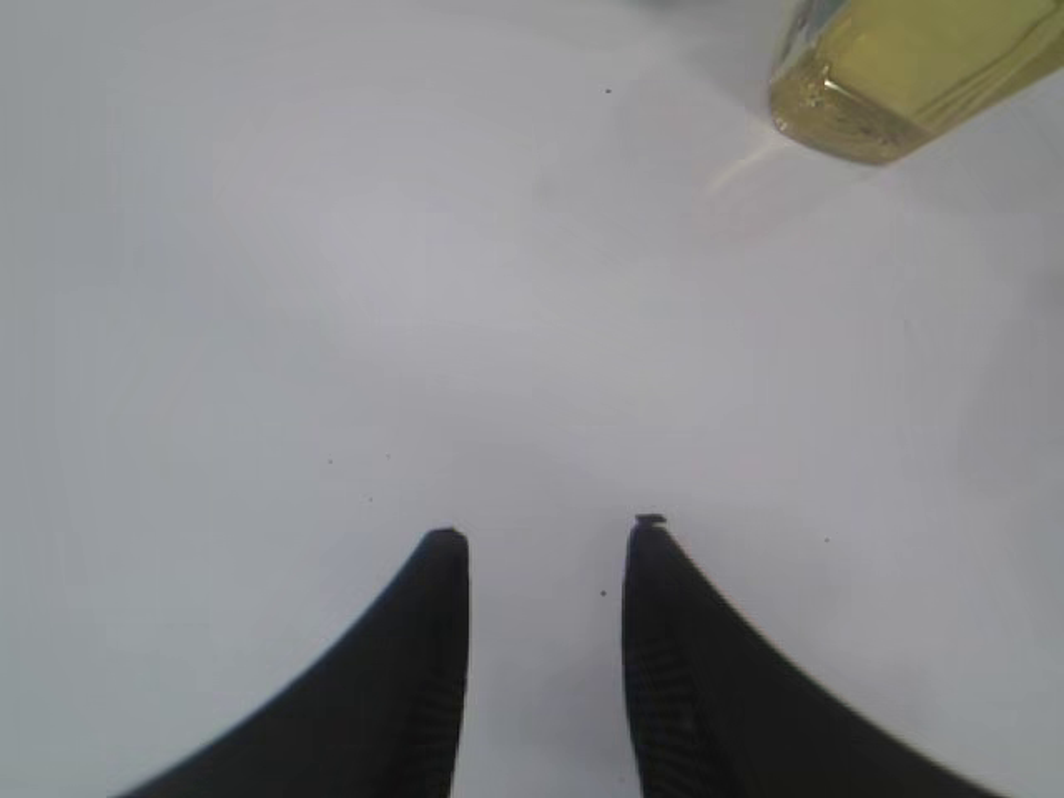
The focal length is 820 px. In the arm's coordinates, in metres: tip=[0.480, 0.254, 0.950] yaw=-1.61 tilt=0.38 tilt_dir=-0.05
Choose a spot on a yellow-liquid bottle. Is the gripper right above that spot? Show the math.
Yellow-liquid bottle: at (876, 75)
Where the gripper would land: (537, 460)
Gap right in the picture ≈ 0.104 m
Gap up in the picture ≈ 0.126 m
Picture right, in the arm's axes = (cos(yaw), sin(yaw)) = (cos(-1.61), sin(-1.61)) = (-0.039, -0.999)
Picture up, in the arm's axes = (-sin(yaw), cos(yaw)) = (0.999, -0.039)
Move = gap right × picture right + gap up × picture up = 0.104 × (-0.039, -0.999) + 0.126 × (0.999, -0.039) = (0.122, -0.109) m
Goal = tip + move = (0.480, 0.254) + (0.122, -0.109) = (0.602, 0.145) m
Length of the move = √(0.122² + (-0.109)²) = 0.164 m
Lined up (within 0.02 m)? 0.164 ≥ 0.02, so no
